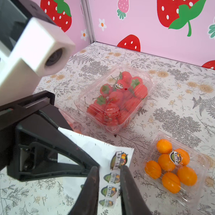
Determine whether the orange box located at (173, 167) is within 0.09 metres of the end-effector fingertips. Write 1 for yes and 0 for no.
0
What's the left/right, up/down, in/out move that gets the jaws onto the white sticker sheet located at (97, 150)? Round it.
0.01 metres left; 0.00 metres up; 0.02 metres forward.
camera to the strawberry box located at (117, 100) distance pls
Round it.
Approx. 0.33 metres.
do i go right to grab the strawberry box located at (117, 100)? Write 1 for yes and 0 for no.
1
